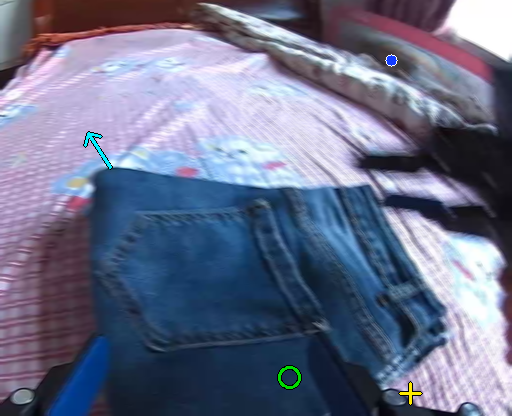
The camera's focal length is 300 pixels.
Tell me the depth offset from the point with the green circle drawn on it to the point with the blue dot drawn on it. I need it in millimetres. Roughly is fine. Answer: 1290 mm
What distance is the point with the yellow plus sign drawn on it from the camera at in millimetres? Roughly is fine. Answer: 184 mm
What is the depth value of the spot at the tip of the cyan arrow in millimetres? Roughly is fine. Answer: 402 mm
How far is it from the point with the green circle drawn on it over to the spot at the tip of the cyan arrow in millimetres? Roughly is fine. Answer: 429 mm
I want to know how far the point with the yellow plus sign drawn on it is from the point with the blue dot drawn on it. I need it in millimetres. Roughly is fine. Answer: 1732 mm
